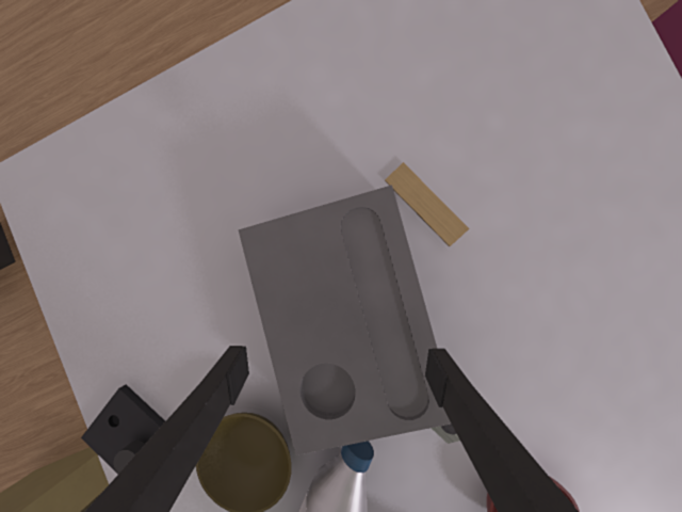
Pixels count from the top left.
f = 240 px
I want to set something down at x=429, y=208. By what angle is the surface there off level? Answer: 0 degrees
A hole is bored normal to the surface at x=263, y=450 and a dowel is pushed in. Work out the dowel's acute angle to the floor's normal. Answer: 0 degrees
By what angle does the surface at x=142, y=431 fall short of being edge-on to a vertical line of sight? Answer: 90 degrees
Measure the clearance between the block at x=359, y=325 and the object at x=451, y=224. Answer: 13 mm
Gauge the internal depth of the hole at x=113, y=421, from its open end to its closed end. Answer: 4 mm
